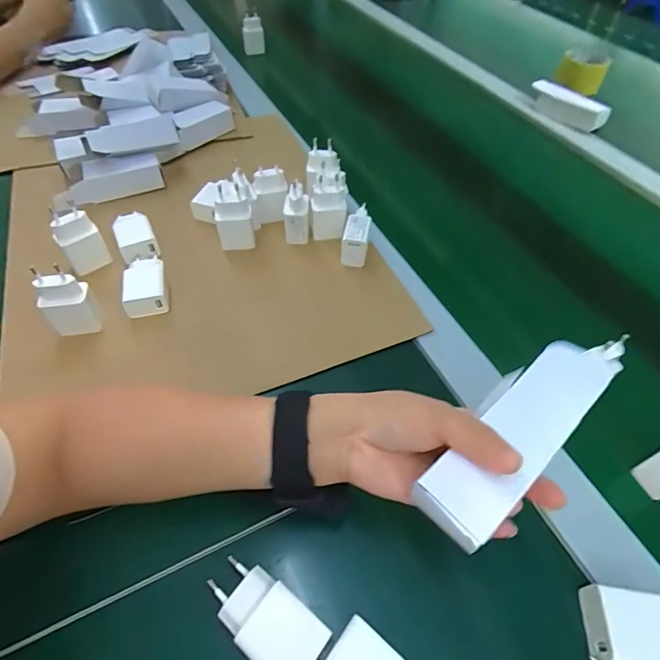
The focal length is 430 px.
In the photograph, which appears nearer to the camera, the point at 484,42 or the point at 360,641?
the point at 360,641

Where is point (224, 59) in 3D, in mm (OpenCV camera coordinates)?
(-195, -504, 763)

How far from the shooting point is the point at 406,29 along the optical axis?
113.8 cm

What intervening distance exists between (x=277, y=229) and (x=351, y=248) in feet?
0.394

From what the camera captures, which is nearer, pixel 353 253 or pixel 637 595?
pixel 637 595

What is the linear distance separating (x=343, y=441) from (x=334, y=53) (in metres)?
1.314

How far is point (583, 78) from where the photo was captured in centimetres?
77.5

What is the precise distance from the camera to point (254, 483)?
28.7 centimetres

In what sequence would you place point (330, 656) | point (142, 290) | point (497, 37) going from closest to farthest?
point (330, 656) → point (142, 290) → point (497, 37)

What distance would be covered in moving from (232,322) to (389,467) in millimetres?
416

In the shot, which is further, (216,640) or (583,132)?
(583,132)

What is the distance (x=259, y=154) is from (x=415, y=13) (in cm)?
84.3

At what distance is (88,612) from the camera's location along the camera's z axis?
0.289 meters

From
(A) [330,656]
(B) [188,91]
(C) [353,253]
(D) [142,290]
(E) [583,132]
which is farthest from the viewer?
(E) [583,132]

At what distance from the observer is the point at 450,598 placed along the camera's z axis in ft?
1.105

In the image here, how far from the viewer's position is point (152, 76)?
0.583 meters

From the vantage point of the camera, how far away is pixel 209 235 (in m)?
0.557

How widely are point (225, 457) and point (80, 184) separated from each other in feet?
1.385

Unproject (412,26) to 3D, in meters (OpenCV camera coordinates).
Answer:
(0.233, -0.856, 1.143)

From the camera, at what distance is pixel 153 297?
414 millimetres

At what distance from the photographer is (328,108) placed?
1.395 metres

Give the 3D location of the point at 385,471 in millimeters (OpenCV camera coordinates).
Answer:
(34, 85, 266)

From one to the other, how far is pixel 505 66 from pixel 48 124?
1251 mm
